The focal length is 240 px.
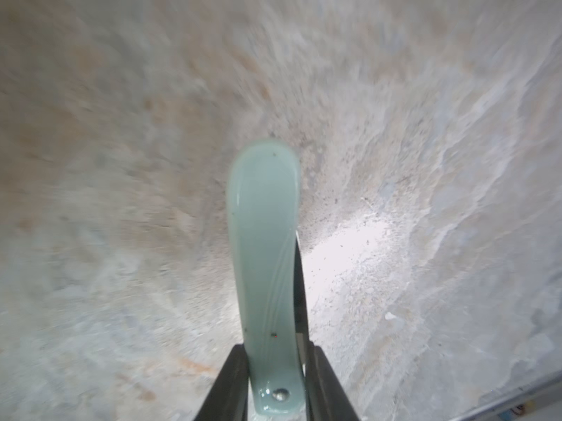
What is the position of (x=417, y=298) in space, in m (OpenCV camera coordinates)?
(0.080, 0.048, 0.136)

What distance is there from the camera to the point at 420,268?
13.1cm

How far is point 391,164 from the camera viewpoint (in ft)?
0.383

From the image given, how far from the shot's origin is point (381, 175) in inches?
4.64

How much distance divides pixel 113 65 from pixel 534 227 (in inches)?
8.65

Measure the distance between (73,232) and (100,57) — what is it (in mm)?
80

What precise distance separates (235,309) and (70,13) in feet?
0.477

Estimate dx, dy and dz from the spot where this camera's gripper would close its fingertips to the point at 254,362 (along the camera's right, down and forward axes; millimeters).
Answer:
(-11, 1, -4)

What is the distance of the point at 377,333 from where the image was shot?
142mm

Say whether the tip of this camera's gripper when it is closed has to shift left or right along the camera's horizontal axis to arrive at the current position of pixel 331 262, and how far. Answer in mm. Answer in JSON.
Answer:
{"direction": "right", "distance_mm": 28}

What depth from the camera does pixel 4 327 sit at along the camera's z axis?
0.135 meters

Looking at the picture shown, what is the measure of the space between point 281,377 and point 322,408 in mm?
36

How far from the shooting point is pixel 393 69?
0.106 meters

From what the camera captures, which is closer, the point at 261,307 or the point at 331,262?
the point at 261,307

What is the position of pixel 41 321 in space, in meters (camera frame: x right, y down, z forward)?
(-0.139, 0.060, 0.134)

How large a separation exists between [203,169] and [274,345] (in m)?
0.080

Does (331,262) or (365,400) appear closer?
(331,262)

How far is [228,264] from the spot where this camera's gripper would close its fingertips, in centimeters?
5.2

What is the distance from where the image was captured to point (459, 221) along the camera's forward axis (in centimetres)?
12.5

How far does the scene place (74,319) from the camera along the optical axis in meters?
0.134

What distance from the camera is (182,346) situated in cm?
14.1

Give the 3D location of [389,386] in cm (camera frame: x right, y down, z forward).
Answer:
(7.3, 11.0, 15.3)

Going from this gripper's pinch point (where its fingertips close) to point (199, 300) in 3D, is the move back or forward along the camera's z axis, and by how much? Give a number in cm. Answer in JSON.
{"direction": "forward", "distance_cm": 4.0}

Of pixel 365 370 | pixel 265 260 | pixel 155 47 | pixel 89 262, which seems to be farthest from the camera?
pixel 365 370

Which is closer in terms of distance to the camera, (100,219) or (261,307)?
(261,307)

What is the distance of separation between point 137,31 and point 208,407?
131 mm

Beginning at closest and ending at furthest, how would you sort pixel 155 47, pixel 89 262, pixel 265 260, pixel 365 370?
pixel 265 260
pixel 155 47
pixel 89 262
pixel 365 370
